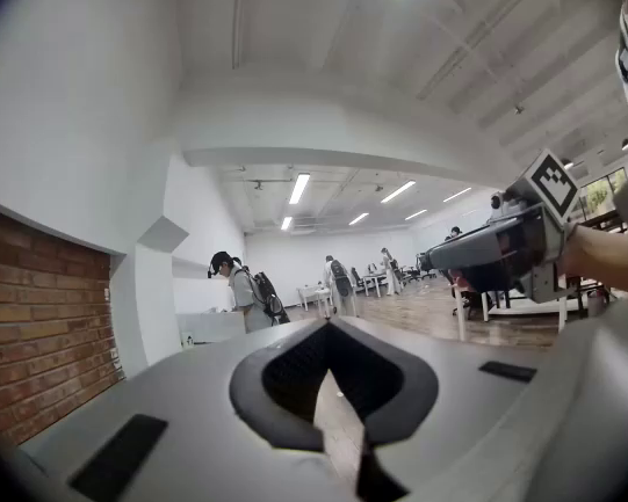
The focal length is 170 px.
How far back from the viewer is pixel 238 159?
1138 millimetres

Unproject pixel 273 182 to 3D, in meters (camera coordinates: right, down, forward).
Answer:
(-0.787, -1.309, 3.151)

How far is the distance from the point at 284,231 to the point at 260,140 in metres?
4.103

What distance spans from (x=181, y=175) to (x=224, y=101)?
2.344 ft

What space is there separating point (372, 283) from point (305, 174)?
415.1 centimetres

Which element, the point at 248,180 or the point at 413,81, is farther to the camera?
the point at 248,180

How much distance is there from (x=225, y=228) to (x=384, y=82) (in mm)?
3444

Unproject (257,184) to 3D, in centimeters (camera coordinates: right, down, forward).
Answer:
(-108.8, -124.5, 308.6)

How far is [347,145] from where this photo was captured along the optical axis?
1.259m

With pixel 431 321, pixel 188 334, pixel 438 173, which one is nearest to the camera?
pixel 188 334

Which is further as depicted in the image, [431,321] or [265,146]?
[431,321]

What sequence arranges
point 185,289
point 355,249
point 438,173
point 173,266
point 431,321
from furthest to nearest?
point 355,249
point 431,321
point 438,173
point 185,289
point 173,266

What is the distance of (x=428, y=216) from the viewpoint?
5.068m

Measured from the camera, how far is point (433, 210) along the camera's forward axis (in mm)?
4877

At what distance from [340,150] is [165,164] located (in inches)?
47.98

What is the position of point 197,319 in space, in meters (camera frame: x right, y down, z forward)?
(-0.921, 0.564, 1.227)

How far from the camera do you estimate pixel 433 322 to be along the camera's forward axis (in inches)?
94.17

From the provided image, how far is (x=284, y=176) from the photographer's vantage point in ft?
10.071

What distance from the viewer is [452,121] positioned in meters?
1.923

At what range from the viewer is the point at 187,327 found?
1176mm

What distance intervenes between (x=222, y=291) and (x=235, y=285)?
179.5 centimetres

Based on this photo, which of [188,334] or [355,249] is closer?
[188,334]

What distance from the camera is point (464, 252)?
12.7 centimetres
